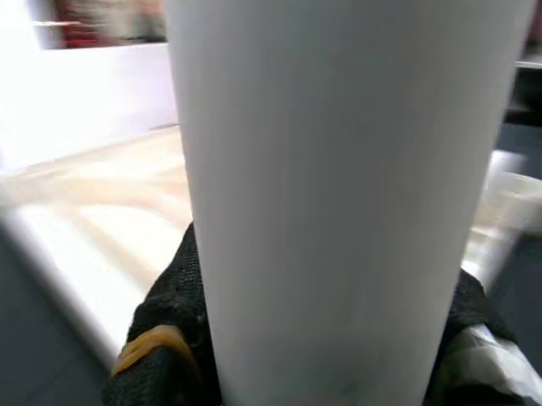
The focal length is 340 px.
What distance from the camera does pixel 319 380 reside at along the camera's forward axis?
0.174 ft

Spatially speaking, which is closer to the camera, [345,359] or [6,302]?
[345,359]

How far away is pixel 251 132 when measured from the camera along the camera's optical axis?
0.045 meters

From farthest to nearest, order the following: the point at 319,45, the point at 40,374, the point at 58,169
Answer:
1. the point at 58,169
2. the point at 40,374
3. the point at 319,45

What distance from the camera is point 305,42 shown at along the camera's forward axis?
3.8 centimetres

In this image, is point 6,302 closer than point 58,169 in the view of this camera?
Yes

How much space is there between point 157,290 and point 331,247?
0.120ft

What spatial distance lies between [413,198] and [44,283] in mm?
281

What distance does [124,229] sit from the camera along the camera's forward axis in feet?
0.908

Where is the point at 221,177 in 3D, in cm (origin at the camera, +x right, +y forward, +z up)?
(-0.7, 5.0, 0.3)

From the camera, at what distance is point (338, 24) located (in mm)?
37

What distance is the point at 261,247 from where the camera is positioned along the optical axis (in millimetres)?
51

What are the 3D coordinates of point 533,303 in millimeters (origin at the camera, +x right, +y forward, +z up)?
(175, 225, -70)

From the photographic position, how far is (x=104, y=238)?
267 millimetres

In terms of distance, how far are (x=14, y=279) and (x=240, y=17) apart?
29.8cm

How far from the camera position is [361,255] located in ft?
0.160

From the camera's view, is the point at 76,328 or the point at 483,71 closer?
the point at 483,71

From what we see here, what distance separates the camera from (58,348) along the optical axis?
20.1 cm

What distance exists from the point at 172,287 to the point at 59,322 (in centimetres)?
20.4

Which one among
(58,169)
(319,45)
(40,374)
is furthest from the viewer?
(58,169)

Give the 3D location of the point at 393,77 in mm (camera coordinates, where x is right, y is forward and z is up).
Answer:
(14, 39, 14)

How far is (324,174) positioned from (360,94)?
1.1 centimetres
